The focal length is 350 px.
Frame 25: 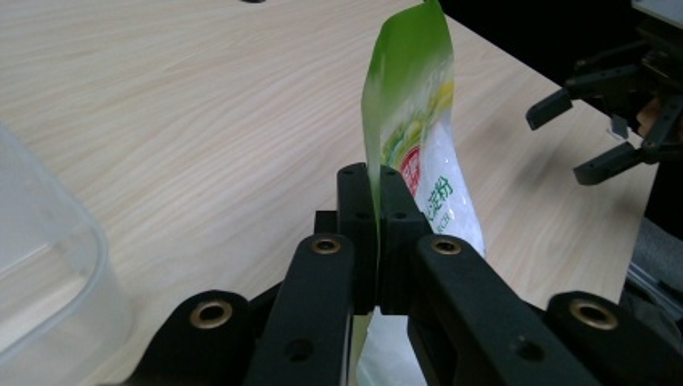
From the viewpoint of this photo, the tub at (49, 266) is 0.208 meters away.
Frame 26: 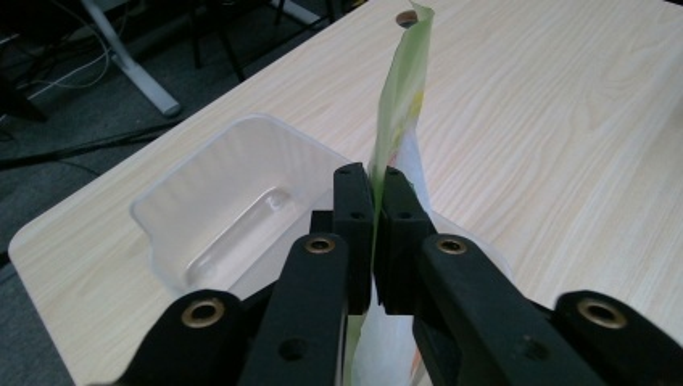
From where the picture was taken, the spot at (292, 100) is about 0.426 meters away.
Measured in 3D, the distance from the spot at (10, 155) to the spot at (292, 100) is 1.514 meters.
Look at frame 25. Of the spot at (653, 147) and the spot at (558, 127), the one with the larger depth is the spot at (558, 127).
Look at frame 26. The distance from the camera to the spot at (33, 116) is 1.227 meters.
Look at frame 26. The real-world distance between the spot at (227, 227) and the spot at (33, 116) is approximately 1.364 meters.
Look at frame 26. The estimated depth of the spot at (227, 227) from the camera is 0.331 meters.
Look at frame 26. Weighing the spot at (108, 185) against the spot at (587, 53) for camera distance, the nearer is the spot at (108, 185).
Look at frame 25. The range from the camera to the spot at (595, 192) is 0.373 meters.
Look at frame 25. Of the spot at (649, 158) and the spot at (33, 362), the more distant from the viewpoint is the spot at (649, 158).
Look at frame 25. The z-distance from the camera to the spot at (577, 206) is 0.353 meters.
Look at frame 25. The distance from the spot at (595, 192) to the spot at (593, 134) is 0.112 meters.
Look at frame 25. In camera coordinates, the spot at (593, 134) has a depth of 0.441 meters.
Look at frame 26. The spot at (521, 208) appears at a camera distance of 0.327 meters.
